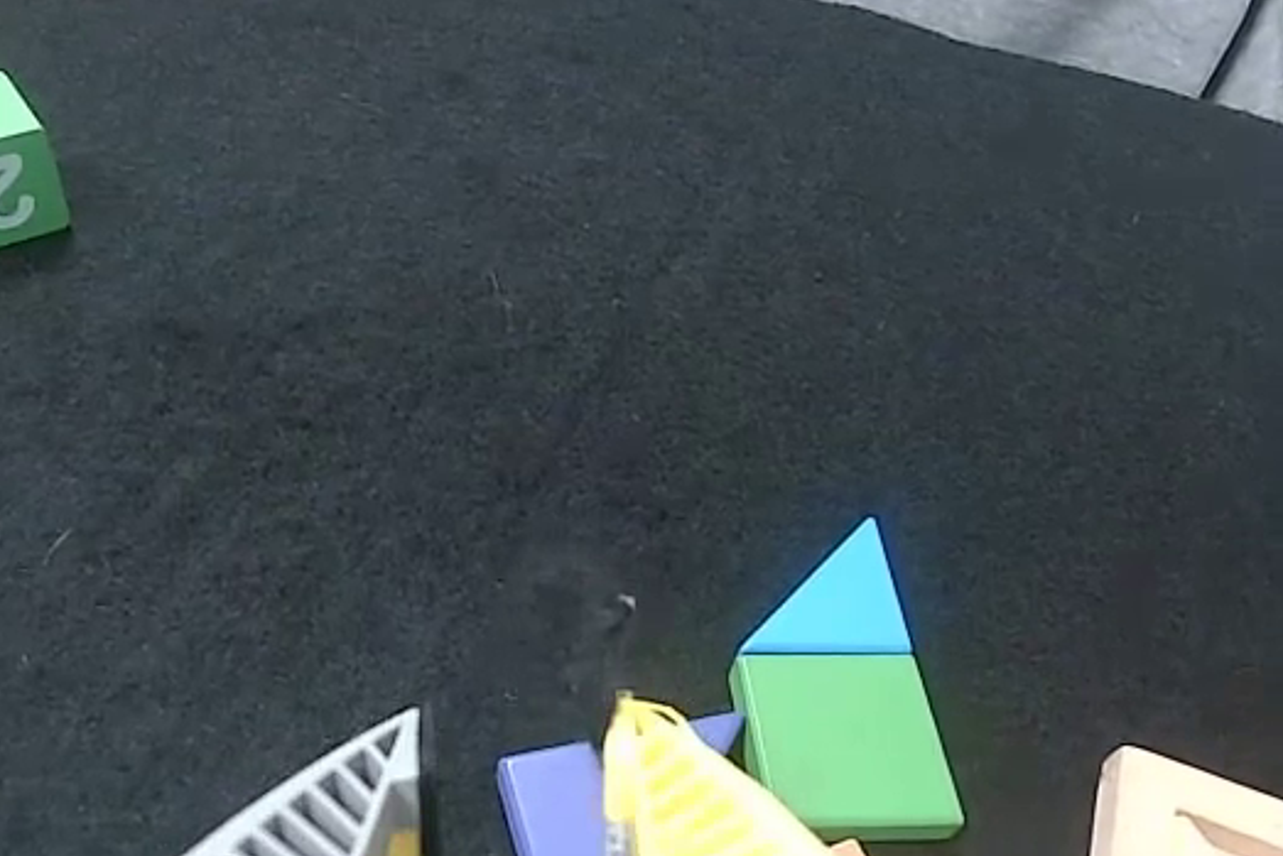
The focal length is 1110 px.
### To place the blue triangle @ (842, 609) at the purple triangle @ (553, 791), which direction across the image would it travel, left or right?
Left.

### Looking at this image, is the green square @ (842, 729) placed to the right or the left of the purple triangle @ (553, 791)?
Right.

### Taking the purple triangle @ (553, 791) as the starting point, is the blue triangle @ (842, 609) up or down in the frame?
Up.

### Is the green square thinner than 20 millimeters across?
No.

